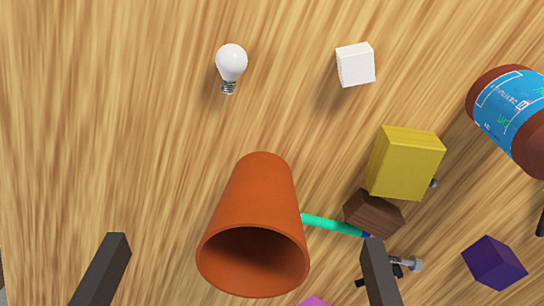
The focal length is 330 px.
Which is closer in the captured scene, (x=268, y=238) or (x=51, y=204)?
(x=268, y=238)

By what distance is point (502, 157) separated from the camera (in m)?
0.317

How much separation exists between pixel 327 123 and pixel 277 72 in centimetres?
6.8

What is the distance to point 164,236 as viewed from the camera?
15.68 inches

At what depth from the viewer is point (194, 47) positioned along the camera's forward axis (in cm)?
27.1

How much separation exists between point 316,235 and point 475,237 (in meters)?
0.182

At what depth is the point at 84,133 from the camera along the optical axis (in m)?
0.322

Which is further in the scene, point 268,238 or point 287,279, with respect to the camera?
point 268,238

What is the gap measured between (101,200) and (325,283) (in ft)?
0.978

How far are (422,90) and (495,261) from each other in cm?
21.3

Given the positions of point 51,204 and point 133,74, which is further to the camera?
point 51,204

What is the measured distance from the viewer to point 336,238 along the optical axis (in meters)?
0.387

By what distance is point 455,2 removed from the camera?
0.802 feet

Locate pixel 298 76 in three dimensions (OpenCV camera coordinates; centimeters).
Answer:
(2.3, -6.6, 28.1)

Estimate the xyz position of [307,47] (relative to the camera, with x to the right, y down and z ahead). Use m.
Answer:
(0.029, -0.087, 0.267)

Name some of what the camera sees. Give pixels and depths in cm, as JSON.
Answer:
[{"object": "bolt", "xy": [410, 262], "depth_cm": 38.7}, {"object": "bulb", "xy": [230, 65], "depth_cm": 25.2}, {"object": "block", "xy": [372, 214], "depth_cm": 33.2}, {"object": "cup", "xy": [252, 248], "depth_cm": 30.5}, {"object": "cube", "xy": [355, 65], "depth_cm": 24.8}, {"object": "marker", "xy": [333, 225], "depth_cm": 36.2}]

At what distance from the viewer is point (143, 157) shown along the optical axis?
0.335 metres

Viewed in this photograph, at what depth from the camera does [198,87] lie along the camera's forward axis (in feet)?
0.954
